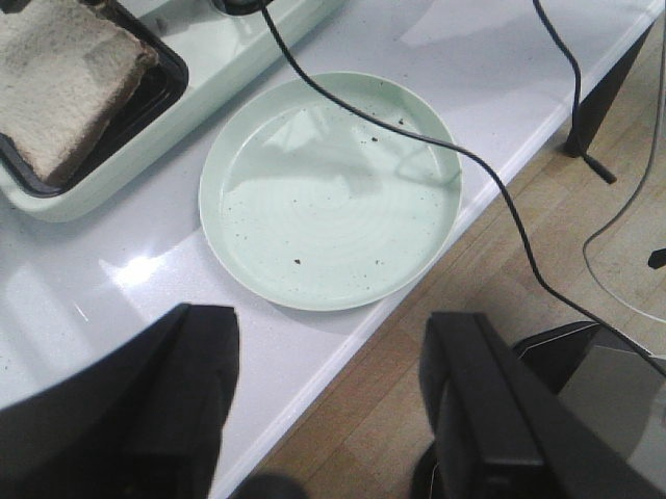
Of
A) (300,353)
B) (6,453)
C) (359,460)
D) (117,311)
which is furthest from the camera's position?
(359,460)

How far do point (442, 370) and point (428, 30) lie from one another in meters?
0.378

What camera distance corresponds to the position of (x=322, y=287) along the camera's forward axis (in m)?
0.348

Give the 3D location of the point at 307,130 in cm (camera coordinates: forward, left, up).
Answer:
(39.4, 2.0, 7.5)

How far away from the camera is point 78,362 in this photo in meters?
0.355

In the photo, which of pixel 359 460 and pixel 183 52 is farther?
pixel 359 460

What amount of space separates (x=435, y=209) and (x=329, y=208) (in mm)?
75

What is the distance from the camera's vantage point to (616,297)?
101.3cm

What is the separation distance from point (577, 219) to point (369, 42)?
828 mm

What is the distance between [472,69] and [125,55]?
251 mm

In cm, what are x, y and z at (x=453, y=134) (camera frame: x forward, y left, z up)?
(38.0, -8.8, 6.9)

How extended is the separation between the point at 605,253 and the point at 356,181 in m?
0.867

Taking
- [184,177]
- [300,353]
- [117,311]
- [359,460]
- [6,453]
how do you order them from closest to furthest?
[6,453] → [300,353] → [117,311] → [184,177] → [359,460]

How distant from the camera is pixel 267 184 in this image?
38.2 centimetres

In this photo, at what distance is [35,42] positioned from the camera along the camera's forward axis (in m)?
0.311

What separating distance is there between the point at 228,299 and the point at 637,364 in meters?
0.582

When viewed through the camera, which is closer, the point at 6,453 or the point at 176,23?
the point at 6,453

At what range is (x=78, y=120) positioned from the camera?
0.305m

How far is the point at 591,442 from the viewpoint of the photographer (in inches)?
2.95

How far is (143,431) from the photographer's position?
7.7 cm

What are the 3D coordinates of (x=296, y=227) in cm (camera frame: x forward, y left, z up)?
(36.7, 2.7, 0.1)

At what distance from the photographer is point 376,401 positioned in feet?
3.340
